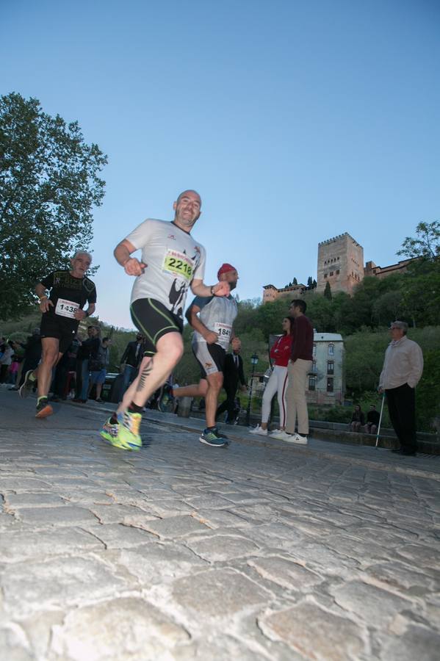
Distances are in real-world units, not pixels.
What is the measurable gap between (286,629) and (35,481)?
5.05ft

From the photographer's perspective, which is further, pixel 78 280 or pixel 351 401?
pixel 351 401

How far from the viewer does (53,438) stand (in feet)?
12.2

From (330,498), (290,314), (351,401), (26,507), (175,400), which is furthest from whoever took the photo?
(351,401)

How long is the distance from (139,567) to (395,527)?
4.98ft

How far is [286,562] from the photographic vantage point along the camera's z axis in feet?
4.76

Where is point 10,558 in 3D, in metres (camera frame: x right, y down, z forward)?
(-0.60, 0.66, 1.18)

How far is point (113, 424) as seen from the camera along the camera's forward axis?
12.2ft

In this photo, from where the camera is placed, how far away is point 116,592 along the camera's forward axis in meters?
1.06

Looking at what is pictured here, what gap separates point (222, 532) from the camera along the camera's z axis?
167 centimetres

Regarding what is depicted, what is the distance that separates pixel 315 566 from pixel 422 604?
0.34 metres

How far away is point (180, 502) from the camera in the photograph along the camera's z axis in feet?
6.71

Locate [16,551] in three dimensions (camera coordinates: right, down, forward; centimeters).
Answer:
(-61, 66, 123)

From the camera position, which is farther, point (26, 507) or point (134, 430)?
point (134, 430)

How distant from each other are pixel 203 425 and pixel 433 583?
21.7 ft

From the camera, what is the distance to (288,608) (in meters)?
1.12

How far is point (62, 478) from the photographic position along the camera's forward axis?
2.22 m

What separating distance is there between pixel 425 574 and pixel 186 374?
5226 centimetres

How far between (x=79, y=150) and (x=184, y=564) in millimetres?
22317

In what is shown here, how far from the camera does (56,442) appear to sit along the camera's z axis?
3504 millimetres

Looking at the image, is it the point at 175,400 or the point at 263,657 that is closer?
the point at 263,657

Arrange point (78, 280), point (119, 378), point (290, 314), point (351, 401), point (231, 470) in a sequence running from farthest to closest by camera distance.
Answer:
1. point (351, 401)
2. point (119, 378)
3. point (290, 314)
4. point (78, 280)
5. point (231, 470)

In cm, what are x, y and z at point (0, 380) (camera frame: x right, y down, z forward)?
(-979, 224, 1836)
